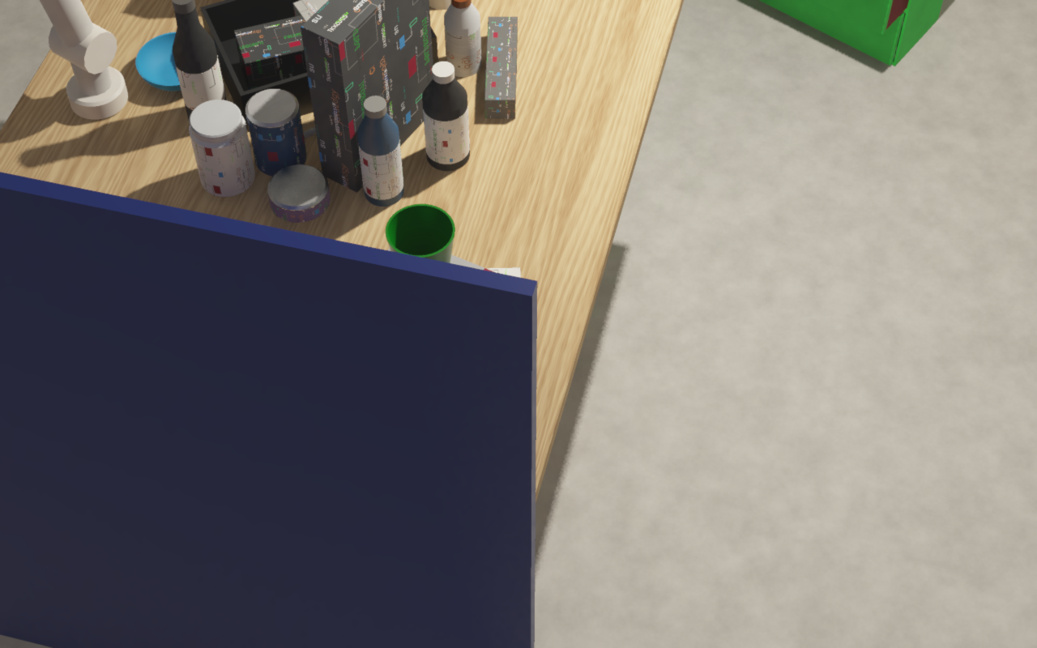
Q: What's the z-distance of the jar at [221, 148] from the camera (feet)?
A: 7.4 ft
Q: Which has the larger distance to the camera, the spot at [265, 118] or the spot at [351, 347]?
A: the spot at [265, 118]
Q: Could you check which is nearer to the camera, the bottle at [380, 155] or the spot at [836, 523]?
A: the bottle at [380, 155]
Q: Looking at this photo, what's the depth of the box at [501, 67] (feet)?
A: 8.0 ft
Q: Give an estimate of the distance between the bottle at [380, 155] and the jar at [221, 148]. In feet, please.
A: 0.7 ft
